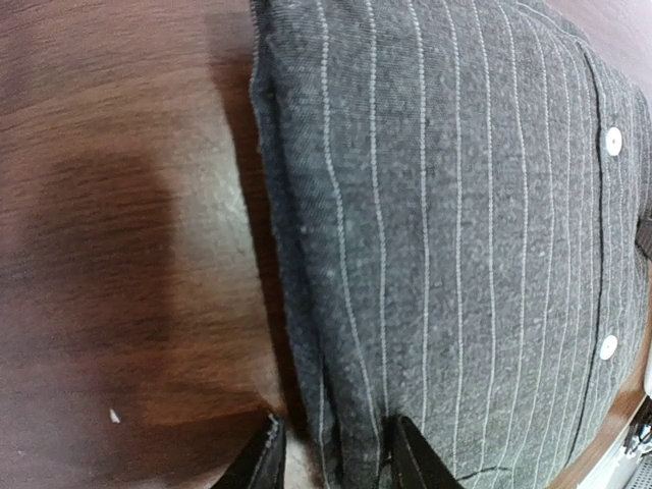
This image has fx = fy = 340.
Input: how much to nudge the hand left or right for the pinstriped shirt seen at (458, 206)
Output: That's 0.031 metres right.
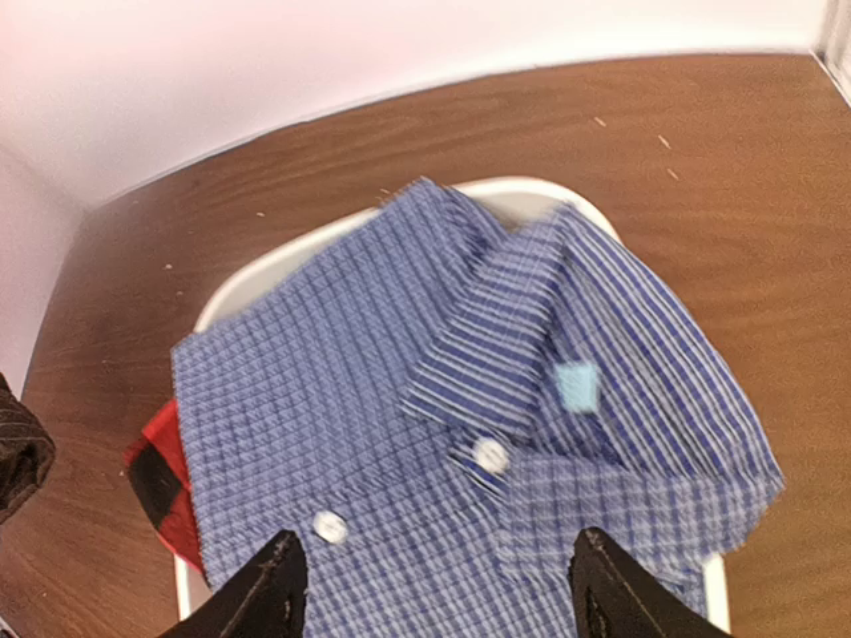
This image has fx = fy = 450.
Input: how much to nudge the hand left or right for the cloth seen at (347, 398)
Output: That's 0.042 metres left.
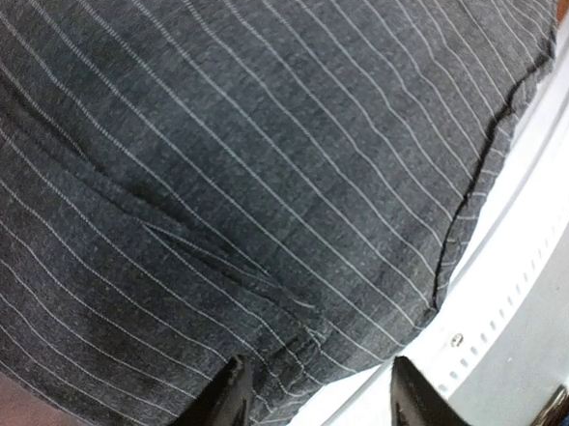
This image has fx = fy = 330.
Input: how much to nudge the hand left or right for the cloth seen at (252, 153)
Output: That's 0.023 metres left.
